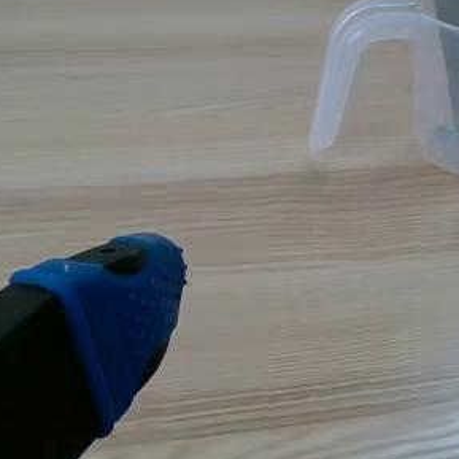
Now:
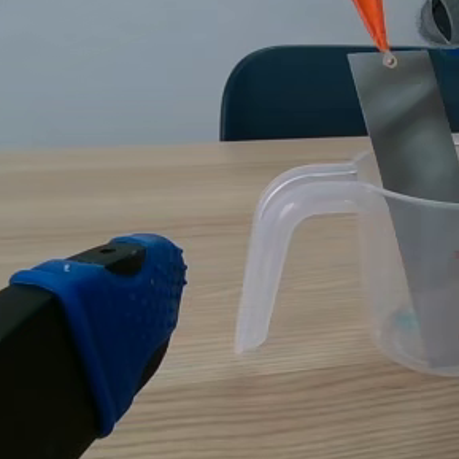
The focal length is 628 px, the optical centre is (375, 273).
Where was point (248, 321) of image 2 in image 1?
[321, 126]
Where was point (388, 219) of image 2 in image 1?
[439, 47]
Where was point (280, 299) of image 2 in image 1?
[343, 112]
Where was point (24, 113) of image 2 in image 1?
out of view
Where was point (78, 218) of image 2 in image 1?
[164, 34]
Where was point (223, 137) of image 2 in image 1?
out of view
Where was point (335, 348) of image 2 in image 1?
[389, 154]
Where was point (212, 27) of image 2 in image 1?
out of view
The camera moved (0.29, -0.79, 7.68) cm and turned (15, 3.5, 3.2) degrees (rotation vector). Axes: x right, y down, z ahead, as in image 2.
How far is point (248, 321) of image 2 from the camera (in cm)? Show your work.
Same point in image 1: (321, 126)
Lens distortion: small
Without the rotation = (321, 126) rotated by (-15, -3.5, -3.2) degrees = (280, 297)
Shift in x = 280 - 248 = 32 px
Pixels from centre = 280 - 375 = -95 px
Depth = (focal length * move right - pixels from centre * move ahead) / shift = (628 * 0.29 - (-95) * 7.68) / 32 = (182.12 - (-729.6)) / 32 = 911.72 / 32 = 28.5 cm
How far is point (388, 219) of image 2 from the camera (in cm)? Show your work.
Same point in image 1: (439, 47)
Lens distortion: small
Without the rotation = (439, 47) rotated by (-15, -3.5, -3.2) degrees = (390, 219)
Shift in x = 390 - 388 = 2 px, too small to triangulate
Depth ~ 24.0 cm
